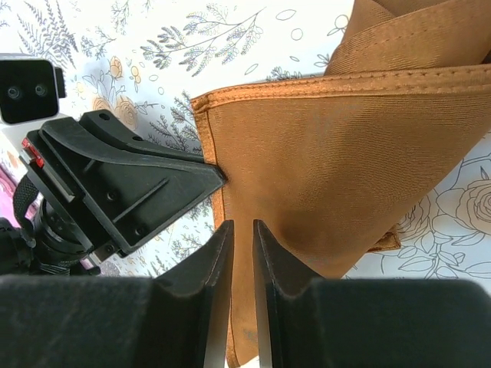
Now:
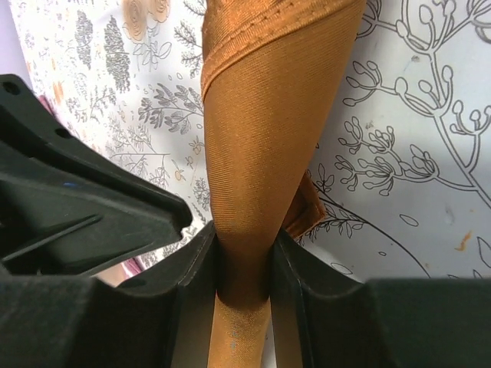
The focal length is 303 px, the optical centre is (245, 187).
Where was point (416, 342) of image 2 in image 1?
on the gripper
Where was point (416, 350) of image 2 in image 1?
on the gripper
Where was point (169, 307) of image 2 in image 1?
on the gripper
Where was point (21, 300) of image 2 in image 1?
on the gripper
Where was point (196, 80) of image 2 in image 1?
hidden
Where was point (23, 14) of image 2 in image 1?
out of view
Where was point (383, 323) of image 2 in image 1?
on the gripper
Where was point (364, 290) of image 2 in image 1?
on the gripper
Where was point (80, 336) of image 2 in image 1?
on the gripper
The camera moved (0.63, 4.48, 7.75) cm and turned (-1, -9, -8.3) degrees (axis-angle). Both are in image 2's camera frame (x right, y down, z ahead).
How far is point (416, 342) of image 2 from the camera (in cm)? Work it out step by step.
Match in image 1: it moves with the camera, so can't triangulate
Depth by eye ~ 3.0 cm
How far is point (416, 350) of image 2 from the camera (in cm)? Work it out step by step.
Match in image 1: it moves with the camera, so can't triangulate
Depth by eye ~ 2.9 cm
